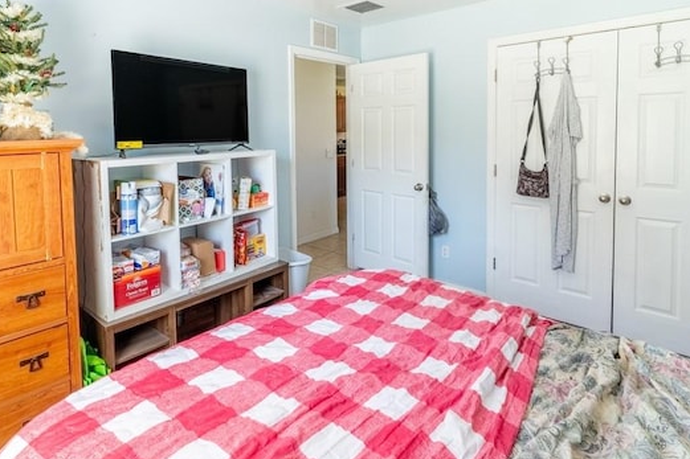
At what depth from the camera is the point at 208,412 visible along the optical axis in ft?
4.13

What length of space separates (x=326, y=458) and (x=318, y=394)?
251 millimetres

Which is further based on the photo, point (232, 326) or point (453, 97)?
point (453, 97)

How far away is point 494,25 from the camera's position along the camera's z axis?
3.68 meters

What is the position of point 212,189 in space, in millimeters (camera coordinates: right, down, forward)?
(-773, -231, 2897)

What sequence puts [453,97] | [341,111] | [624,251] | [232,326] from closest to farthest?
[232,326] < [624,251] < [453,97] < [341,111]

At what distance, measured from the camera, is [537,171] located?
11.5ft

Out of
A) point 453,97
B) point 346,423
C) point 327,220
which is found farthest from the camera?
point 327,220

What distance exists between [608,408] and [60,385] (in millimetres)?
1963

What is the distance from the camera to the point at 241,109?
318 cm

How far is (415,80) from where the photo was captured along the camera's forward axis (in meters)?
4.01

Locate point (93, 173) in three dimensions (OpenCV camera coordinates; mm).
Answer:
(-1164, -257, 2278)

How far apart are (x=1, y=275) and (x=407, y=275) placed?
65.2 inches

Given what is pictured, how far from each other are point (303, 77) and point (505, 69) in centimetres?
261

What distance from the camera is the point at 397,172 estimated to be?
4.24m

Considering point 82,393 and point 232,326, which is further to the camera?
point 232,326

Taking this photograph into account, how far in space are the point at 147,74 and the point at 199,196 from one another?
69 centimetres

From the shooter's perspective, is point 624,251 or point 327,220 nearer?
point 624,251

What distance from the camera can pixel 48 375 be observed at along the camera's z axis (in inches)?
76.1

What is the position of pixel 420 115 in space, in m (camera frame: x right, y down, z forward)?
(0.60, -0.90, 4.01)

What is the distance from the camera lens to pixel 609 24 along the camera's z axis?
3169mm

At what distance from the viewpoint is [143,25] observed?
2822mm

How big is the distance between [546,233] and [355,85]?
2.03m
